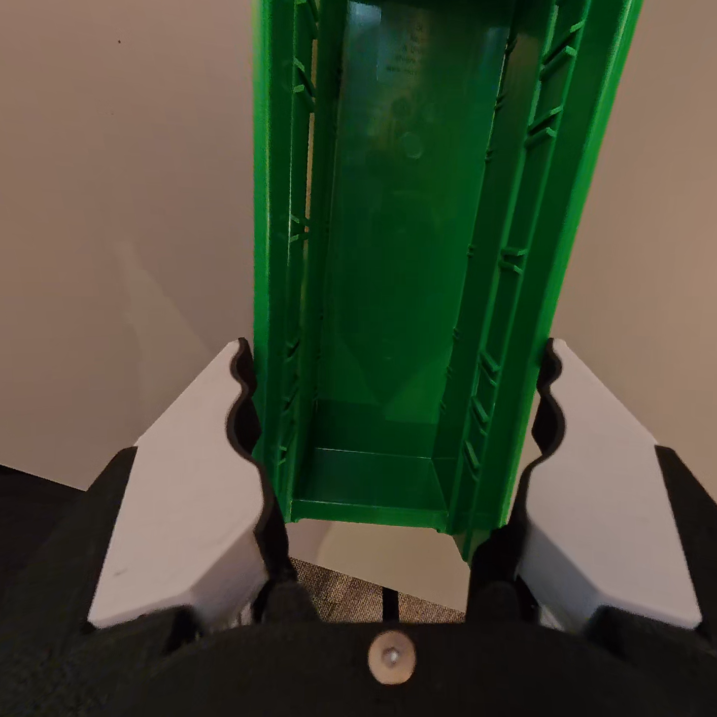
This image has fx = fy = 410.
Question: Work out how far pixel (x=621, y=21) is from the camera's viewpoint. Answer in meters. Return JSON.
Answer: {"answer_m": 0.110}

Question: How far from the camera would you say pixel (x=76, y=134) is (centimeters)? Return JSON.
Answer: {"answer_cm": 24.6}

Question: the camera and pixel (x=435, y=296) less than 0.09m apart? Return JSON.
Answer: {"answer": false}

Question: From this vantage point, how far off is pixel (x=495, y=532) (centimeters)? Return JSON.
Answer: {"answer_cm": 16.2}

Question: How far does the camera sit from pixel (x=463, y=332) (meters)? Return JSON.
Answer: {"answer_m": 0.215}

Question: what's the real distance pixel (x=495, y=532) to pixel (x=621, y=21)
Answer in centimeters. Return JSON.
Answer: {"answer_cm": 17.4}

